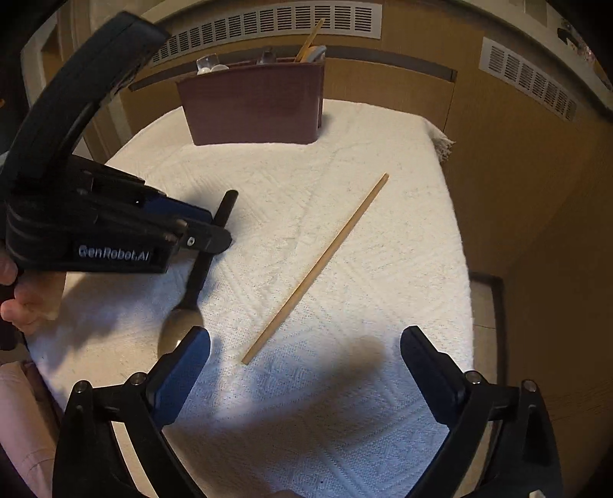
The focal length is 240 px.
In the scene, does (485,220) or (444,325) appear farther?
(485,220)

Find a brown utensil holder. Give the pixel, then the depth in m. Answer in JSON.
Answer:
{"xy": [252, 103], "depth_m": 0.225}

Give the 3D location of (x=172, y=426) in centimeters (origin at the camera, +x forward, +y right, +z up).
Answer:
(9.2, -7.4, -9.3)

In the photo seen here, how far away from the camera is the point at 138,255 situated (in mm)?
78

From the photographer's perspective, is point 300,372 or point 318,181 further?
point 318,181

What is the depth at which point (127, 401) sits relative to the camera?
4.6 centimetres

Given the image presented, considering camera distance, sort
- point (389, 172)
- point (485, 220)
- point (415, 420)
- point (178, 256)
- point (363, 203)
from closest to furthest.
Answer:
1. point (415, 420)
2. point (178, 256)
3. point (363, 203)
4. point (389, 172)
5. point (485, 220)

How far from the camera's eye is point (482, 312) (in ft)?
2.124

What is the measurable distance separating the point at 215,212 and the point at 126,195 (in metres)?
0.083

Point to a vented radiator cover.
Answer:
[267, 19]

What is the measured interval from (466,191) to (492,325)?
1.672ft

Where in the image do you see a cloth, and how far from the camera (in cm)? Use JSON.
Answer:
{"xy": [377, 274], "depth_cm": 15.1}

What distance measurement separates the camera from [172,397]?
0.204ft

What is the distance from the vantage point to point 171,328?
12.6 centimetres

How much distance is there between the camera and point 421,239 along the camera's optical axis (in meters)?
0.169

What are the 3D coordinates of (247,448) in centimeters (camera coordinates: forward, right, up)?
(8.9, -2.9, -9.6)

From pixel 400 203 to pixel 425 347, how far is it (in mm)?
143

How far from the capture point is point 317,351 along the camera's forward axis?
12.2 centimetres

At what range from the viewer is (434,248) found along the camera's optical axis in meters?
0.164

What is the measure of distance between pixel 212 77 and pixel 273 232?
210mm
